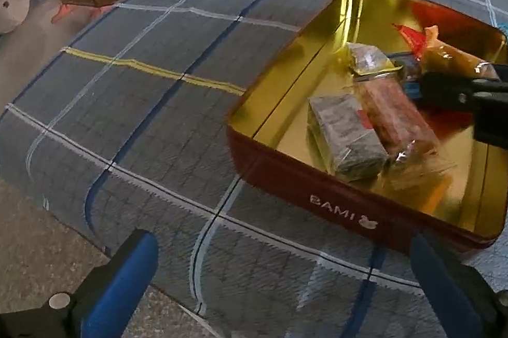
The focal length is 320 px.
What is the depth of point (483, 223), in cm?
17.4
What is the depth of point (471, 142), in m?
0.237
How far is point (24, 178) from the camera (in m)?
0.248
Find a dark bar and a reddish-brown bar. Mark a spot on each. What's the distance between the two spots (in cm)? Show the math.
Dark bar: at (346, 138), depth ≈ 20.7 cm
Reddish-brown bar: at (398, 120), depth ≈ 22.7 cm
Difference across the image ≈ 4.6 cm
Depth difference = 22.7 - 20.7 = 2.0 cm
Distance = √(difference across the image² + depth difference²) = √(4.6² + 2.0²) = 5.0 cm
